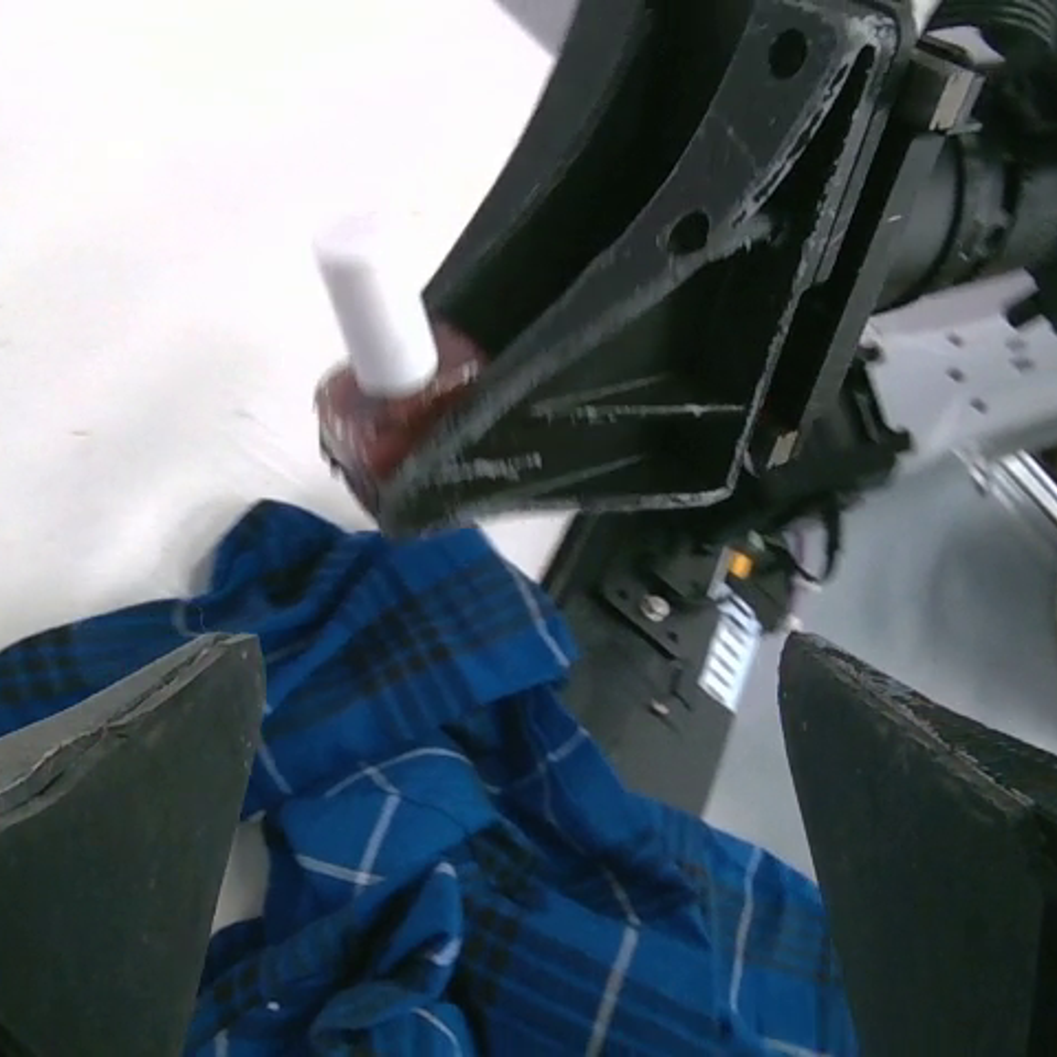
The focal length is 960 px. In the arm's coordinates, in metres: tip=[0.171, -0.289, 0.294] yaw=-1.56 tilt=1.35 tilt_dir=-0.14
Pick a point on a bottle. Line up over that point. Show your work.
Bottle: at (384, 384)
Where the gripper would land: (111, 836)
Gap right in the image ≈ -0.016 m (measured in the arm's xy plane; from this camera angle, the point appears right of the landing spot)
Gap up in the image ≈ 0.055 m
Image right, in the arm's axes = (cos(yaw), sin(yaw)) = (cos(-1.56), sin(-1.56)) = (0.011, -1.000)
Image up, in the arm's axes = (-sin(yaw), cos(yaw)) = (1.000, 0.011)
Move = gap right × image right + gap up × image up = -0.016 × (0.011, -1.000) + 0.055 × (1.000, 0.011) = (0.055, 0.017) m
Goal = tip + move = (0.171, -0.289) + (0.055, 0.017) = (0.226, -0.272) m
Distance to move = √(0.055² + 0.017²) = 0.058 m
Already lined up (within 0.02 m)? 0.058 ≥ 0.02, so no
